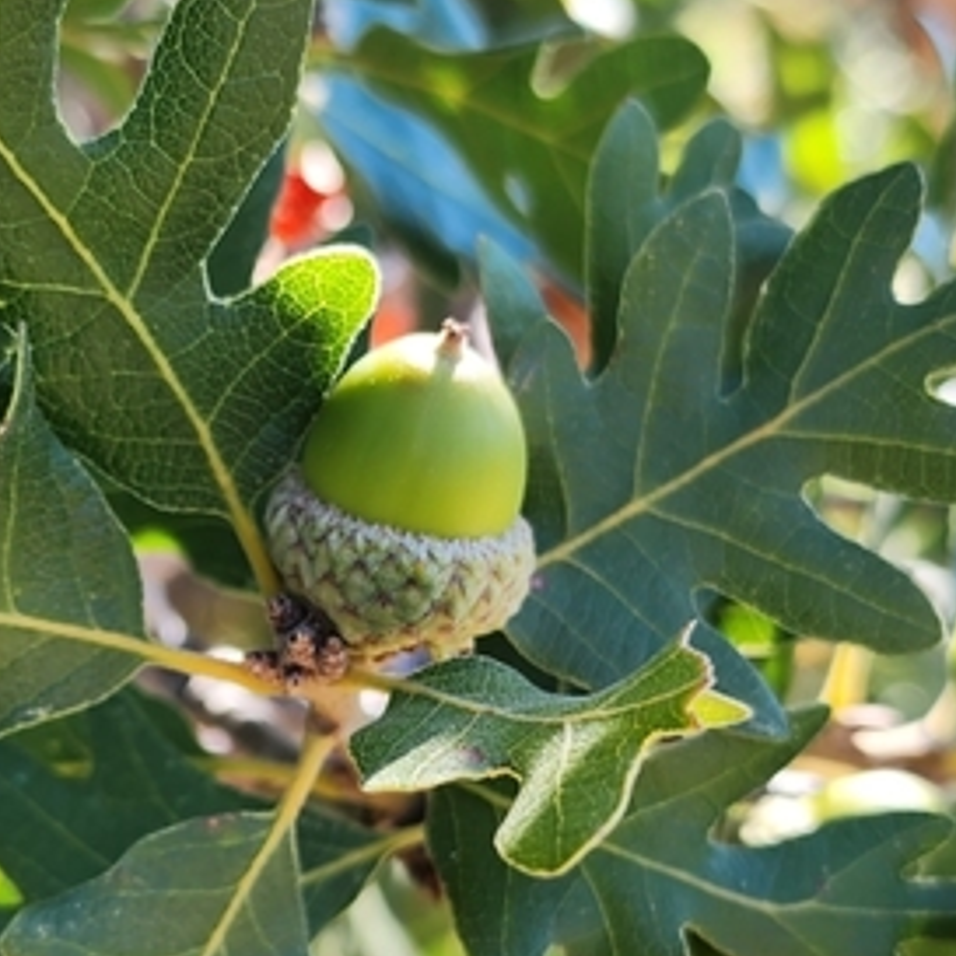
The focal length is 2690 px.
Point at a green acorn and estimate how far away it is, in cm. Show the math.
Pixel: (407, 502)
Edges: (383, 656), (442, 327)
Span in pixels = √((442 - 383)² + (656 - 327)²) = 334 px
Physical span ≈ 2.4 cm
Depth = focal length × physical span / span in pixels = 2690 × 2.4 / 334 = 19.3 cm
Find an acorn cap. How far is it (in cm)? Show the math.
Pixel: (397, 572)
Edges: (267, 541), (520, 604)
Span in pixels = √((520 - 267)² + (604 - 541)²) = 261 px
Physical span ≈ 1.9 cm
Depth = focal length × physical span / span in pixels = 2690 × 1.9 / 261 = 19.6 cm
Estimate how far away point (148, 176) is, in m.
0.183
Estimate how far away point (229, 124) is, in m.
0.181
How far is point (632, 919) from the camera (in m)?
0.203
